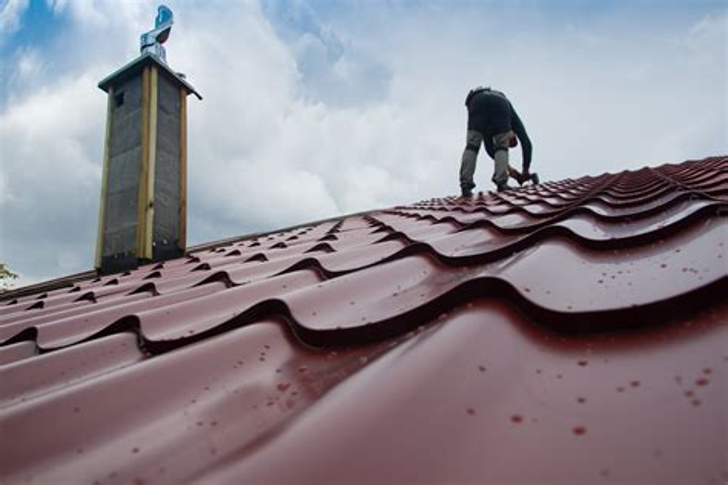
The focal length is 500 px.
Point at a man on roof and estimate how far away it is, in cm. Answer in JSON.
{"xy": [495, 138], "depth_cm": 492.4}
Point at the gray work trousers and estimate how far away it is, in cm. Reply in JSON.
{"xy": [473, 157], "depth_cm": 475.5}
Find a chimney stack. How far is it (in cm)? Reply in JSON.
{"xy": [145, 160], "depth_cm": 380.0}
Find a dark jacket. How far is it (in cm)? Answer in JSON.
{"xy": [496, 120], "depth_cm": 489.2}
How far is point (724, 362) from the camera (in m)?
1.16
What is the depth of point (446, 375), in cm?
119.6
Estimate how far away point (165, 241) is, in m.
3.84
